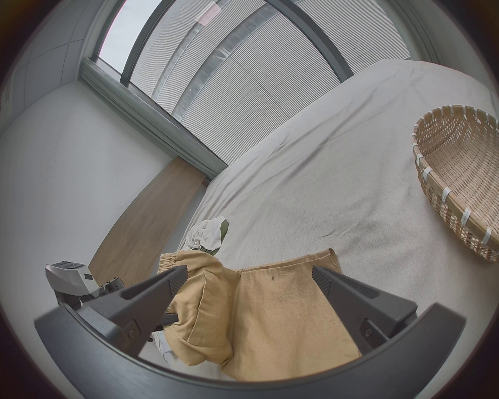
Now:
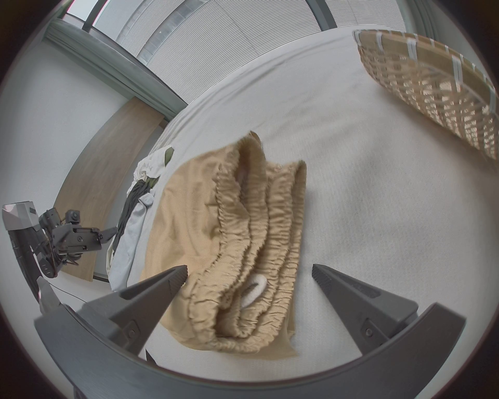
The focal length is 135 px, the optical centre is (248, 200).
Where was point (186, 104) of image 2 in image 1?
[226, 165]
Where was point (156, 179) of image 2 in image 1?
[213, 252]
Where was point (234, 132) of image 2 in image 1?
[303, 234]
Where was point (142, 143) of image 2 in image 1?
[187, 202]
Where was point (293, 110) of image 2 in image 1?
[360, 223]
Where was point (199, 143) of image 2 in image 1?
[262, 230]
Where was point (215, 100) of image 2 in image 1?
[264, 175]
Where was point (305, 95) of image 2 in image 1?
[367, 204]
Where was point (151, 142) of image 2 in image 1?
[195, 200]
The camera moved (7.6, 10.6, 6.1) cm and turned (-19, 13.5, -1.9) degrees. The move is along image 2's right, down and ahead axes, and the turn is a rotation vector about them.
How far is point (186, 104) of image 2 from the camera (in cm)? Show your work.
Same point in image 1: (226, 165)
Lens distortion: too large to triangulate
Depth by eye ≈ 103.7 cm
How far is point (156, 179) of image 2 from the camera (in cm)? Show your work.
Same point in image 1: (213, 252)
Lens distortion: too large to triangulate
Depth by eye ≈ 43.9 cm
